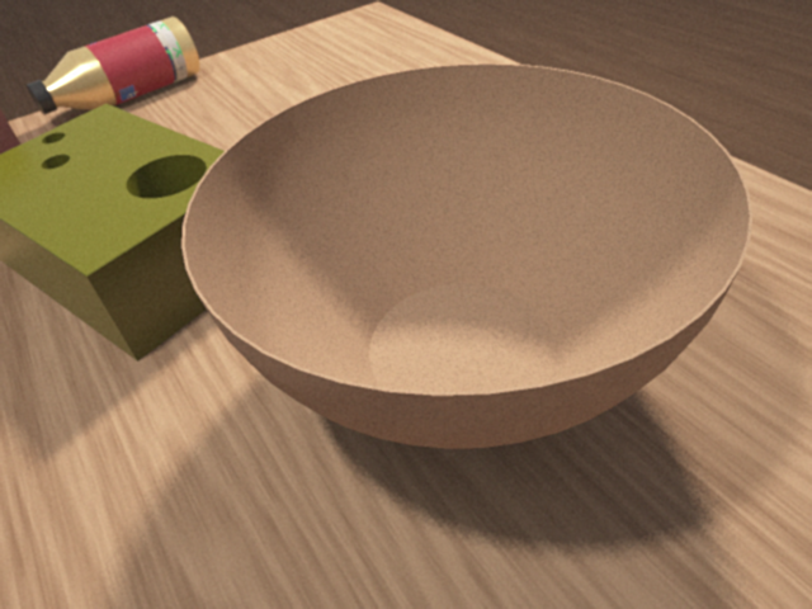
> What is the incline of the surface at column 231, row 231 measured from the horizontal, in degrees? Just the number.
73
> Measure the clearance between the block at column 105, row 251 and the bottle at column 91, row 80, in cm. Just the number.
14
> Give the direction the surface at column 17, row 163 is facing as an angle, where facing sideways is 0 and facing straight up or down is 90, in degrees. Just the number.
90
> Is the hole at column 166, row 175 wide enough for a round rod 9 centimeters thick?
no
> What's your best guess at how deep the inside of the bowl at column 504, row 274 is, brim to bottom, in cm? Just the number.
11
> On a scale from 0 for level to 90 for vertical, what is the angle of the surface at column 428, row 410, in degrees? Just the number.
85
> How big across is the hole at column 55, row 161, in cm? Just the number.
2
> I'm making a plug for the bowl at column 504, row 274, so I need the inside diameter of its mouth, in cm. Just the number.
24
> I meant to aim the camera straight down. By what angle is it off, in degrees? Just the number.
46
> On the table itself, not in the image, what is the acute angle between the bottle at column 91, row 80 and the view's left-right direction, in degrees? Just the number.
41
